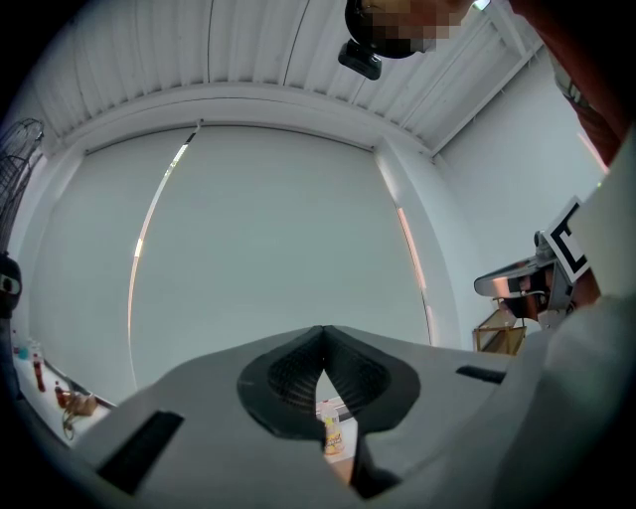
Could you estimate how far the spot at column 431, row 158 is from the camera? about 1.730 meters
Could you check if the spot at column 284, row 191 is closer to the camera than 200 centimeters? yep
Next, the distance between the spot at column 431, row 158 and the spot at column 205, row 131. about 2.844 meters
